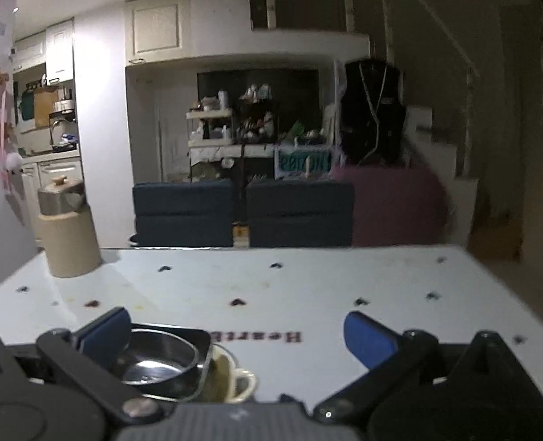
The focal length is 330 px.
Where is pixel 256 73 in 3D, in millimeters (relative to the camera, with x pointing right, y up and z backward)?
(-103, 1170, -2441)

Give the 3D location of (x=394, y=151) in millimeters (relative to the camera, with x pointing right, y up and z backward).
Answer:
(852, 483, -2139)

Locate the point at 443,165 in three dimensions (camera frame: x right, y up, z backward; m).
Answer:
(1.285, 0.417, -2.203)

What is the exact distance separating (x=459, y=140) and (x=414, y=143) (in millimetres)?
413

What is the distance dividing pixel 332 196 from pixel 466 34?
6.820ft

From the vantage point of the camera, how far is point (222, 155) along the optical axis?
2372 millimetres

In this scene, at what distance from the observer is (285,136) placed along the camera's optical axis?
8.053 ft

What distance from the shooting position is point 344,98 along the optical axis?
2.078 metres

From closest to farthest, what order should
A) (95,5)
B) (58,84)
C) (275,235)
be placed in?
1. (275,235)
2. (95,5)
3. (58,84)

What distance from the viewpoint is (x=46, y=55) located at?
2.031 meters

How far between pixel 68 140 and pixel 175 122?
0.939 metres

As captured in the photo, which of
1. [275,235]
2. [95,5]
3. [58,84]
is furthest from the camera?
[58,84]

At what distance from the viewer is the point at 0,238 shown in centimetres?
107.2

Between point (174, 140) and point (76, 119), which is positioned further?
point (174, 140)

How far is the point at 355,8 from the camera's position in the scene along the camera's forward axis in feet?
6.288

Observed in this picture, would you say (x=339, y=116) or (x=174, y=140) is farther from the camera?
(x=174, y=140)

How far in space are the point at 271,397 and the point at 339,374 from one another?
107mm

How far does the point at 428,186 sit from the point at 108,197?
7.840 feet

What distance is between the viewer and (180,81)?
2526 mm

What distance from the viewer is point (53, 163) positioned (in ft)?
7.720

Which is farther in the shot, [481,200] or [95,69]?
[481,200]

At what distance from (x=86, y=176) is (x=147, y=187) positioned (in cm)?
154.3

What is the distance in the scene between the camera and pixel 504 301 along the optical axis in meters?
0.585
